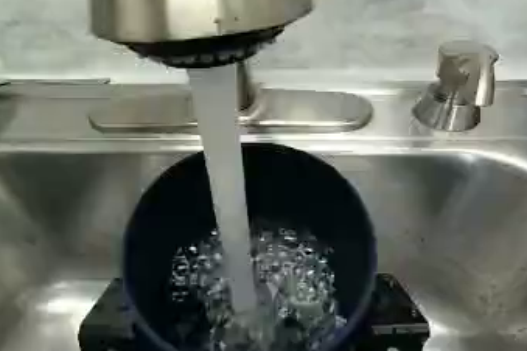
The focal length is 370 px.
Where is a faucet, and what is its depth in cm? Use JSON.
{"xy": [446, 107], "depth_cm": 30.7}
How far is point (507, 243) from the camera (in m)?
0.301
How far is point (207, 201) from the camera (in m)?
0.154
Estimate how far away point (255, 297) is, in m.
0.142
